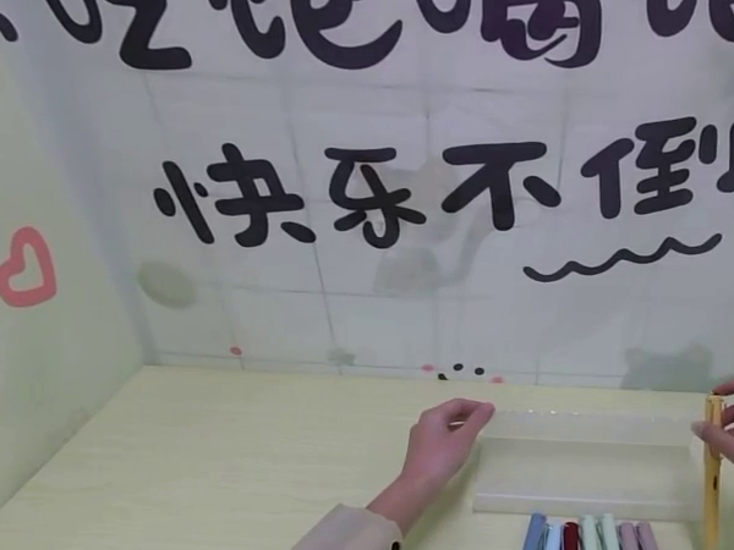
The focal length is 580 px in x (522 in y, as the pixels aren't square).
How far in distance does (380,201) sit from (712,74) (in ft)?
1.056

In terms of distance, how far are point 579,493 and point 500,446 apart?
102 mm

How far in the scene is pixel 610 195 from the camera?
526mm

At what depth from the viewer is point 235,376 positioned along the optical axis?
2.515ft

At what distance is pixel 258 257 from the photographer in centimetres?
66.0

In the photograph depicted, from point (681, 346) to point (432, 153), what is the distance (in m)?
0.369

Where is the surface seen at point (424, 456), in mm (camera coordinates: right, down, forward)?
(46, 167, 480)

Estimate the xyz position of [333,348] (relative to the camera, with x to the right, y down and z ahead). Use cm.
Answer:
(-3.7, 9.8, 72.1)

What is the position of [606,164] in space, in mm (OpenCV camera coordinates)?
(216, -114, 510)

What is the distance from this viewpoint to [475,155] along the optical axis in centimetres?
53.6

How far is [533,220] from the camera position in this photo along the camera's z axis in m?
0.560

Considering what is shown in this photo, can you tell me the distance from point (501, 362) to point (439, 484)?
24.3 cm

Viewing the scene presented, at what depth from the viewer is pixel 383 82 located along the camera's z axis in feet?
1.705

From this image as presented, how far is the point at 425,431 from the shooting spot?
1.669 ft

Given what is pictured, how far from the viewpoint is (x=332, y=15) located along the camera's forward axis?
0.493 meters

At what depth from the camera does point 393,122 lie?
0.537 metres

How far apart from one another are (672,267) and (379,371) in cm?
37.2

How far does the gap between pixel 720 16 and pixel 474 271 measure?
332 mm
